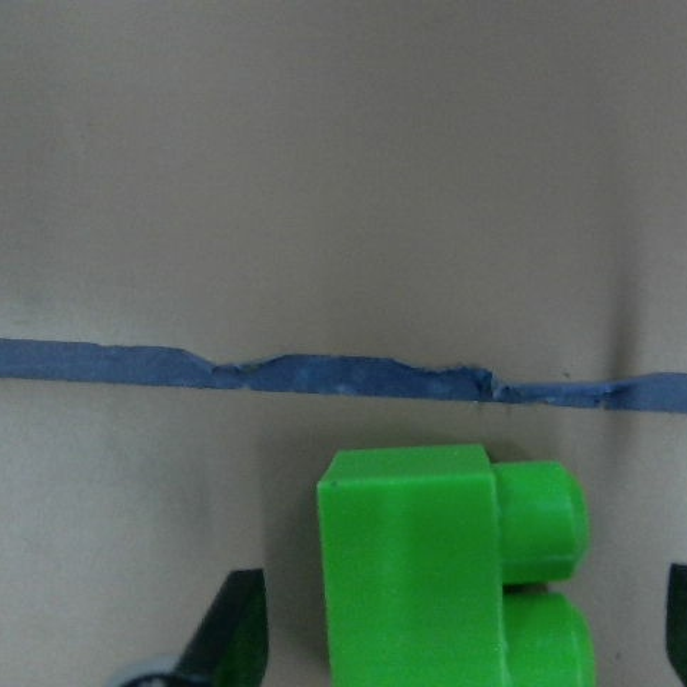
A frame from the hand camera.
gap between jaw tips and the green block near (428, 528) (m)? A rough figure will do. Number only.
0.03
